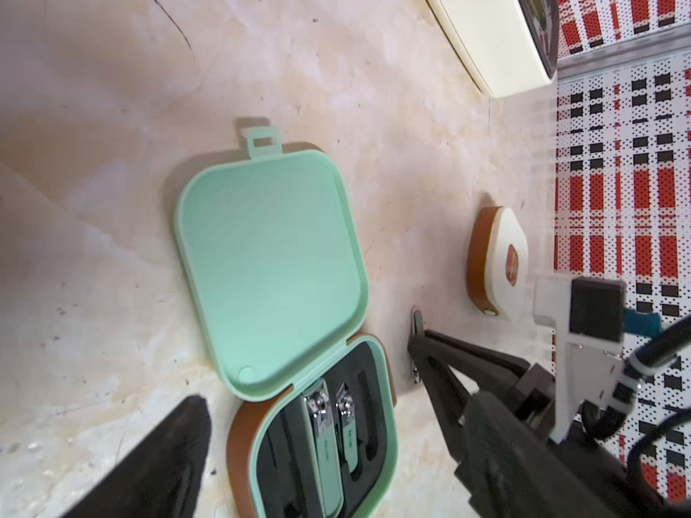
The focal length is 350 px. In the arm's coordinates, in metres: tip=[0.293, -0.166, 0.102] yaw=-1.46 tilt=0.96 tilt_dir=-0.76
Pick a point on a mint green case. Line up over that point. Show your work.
Mint green case: pixel (264, 227)
Going straight down, the gripper lands at: (189, 352)
Offset right in the picture ≈ 0.036 m
Offset up in the picture ≈ 0.052 m
Picture right, in the arm's axes = (cos(yaw), sin(yaw)) = (cos(-1.46), sin(-1.46)) = (0.111, -0.994)
Picture up, in the arm's axes = (-sin(yaw), cos(yaw)) = (0.994, 0.111)
Move = offset right × picture right + offset up × picture up = 0.036 × (0.111, -0.994) + 0.052 × (0.994, 0.111) = (0.056, -0.030) m
Goal = tip + move = (0.293, -0.166) + (0.056, -0.030) = (0.349, -0.196) m
Length of the move = √(0.056² + (-0.030)²) = 0.064 m
Lined up before moving (within 0.02 m)? 0.064 ≥ 0.02, so no
